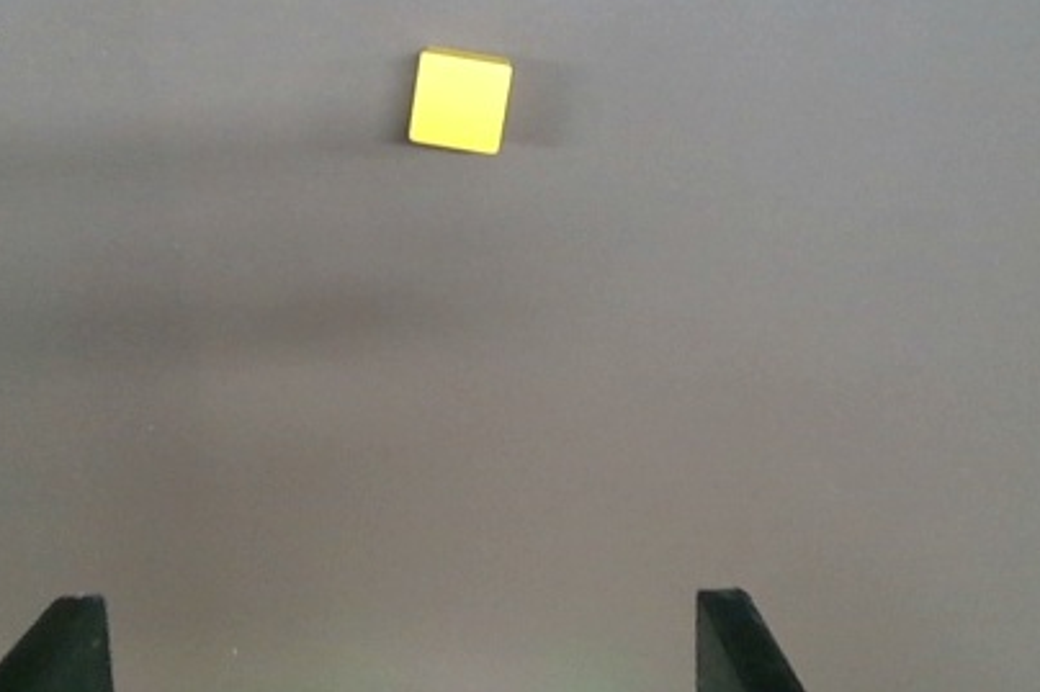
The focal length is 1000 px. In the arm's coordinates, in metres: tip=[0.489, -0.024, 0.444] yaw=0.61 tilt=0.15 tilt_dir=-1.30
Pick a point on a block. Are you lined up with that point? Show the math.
Block: at (459, 101)
Spot straight below the gripper: (481, 153)
Offset right in the image ≈ -0.010 m
Offset up in the image ≈ 0.036 m
Image right, in the arm's axes = (cos(yaw), sin(yaw)) = (cos(0.61), sin(0.61)) = (0.820, 0.573)
Image up, in the arm's axes = (-sin(yaw), cos(yaw)) = (-0.573, 0.820)
Move = offset right × image right + offset up × image up = -0.010 × (0.820, 0.573) + 0.036 × (-0.573, 0.820) = (-0.029, 0.024) m
New position = tip + move = (0.489, -0.024) + (-0.029, 0.024) = (0.460, 0.000) m
Length of the move = √((-0.029)² + 0.024²) = 0.038 m
Lined up (within 0.02 m)? 0.038 ≥ 0.02, so no
